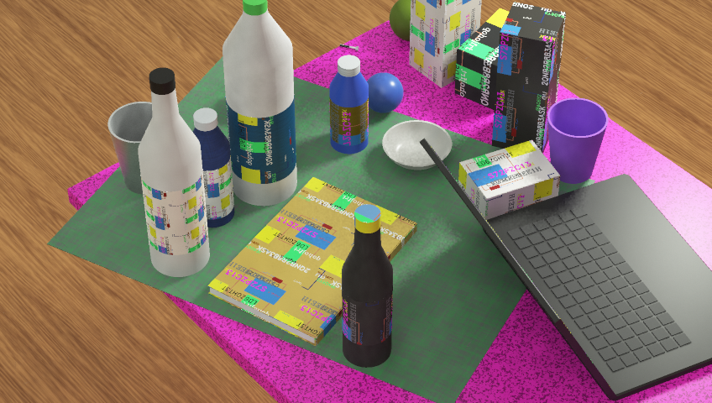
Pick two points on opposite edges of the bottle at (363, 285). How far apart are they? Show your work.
Actual span ≈ 5.9 cm
Edge pixels: (342, 285), (392, 285)
Span in the image = 392 − 342 = 50 px
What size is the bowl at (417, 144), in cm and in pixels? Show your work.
Actual span ≈ 9.3 cm
Edge pixels: (383, 144), (451, 144)
Span in the image = 451 − 383 = 68 px
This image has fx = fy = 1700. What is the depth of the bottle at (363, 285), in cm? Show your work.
Distance = focal length × actual span ÷ span in the image = 1700 × 5.9 ÷ 50 = 200.6 cm
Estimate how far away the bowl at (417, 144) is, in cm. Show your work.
Distance = focal length × actual span ÷ span in the image = 1700 × 9.3 ÷ 68 = 232.5 cm
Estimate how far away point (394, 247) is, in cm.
219.1
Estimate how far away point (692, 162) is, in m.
3.367
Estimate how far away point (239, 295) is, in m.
2.130
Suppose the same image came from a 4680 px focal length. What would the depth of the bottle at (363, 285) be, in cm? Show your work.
Distance = focal length × actual span ÷ span in the image = 4680 × 5.9 ÷ 50 = 552.2 cm
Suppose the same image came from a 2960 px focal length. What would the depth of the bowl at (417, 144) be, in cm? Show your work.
Distance = focal length × actual span ÷ span in the image = 2960 × 9.3 ÷ 68 = 404.8 cm
